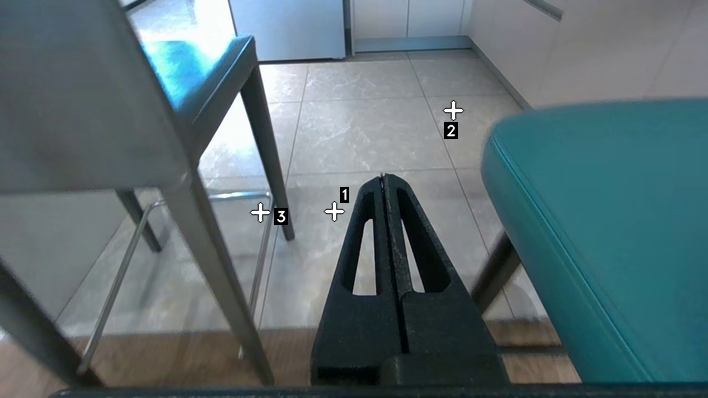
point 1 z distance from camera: 1149mm
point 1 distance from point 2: 859mm
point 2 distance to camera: 1650mm
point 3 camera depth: 1154mm
